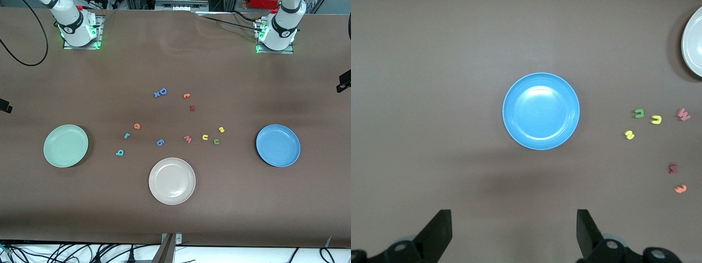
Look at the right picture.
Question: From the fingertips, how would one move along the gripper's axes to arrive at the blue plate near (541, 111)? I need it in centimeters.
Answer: 4.5 cm to the right, 8.6 cm up and 40.6 cm forward

